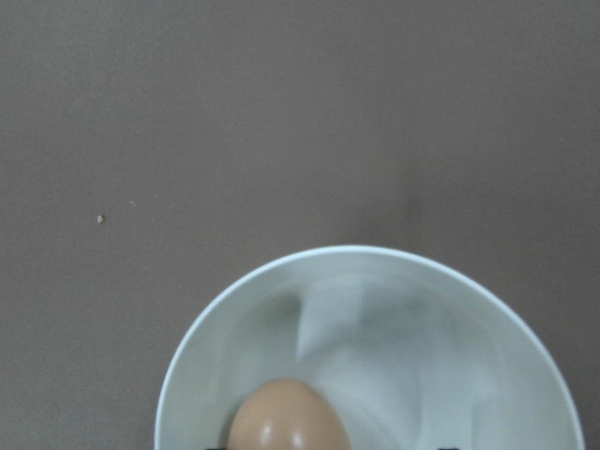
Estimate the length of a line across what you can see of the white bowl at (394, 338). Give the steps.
True size ≈ 11.9 cm
Opposite edges: (177, 348), (545, 348)
Size in pixels = 545 − 177 = 368 px
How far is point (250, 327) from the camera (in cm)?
16.2
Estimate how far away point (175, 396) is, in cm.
14.6
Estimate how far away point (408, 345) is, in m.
0.163
